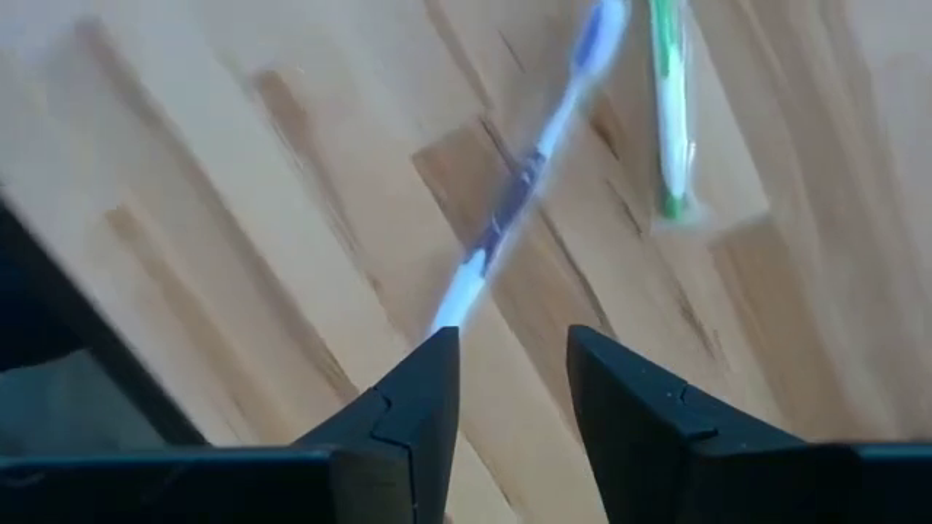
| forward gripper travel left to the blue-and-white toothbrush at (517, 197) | 4.6 inches |
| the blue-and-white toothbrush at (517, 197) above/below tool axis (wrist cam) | up 0.3 inches |
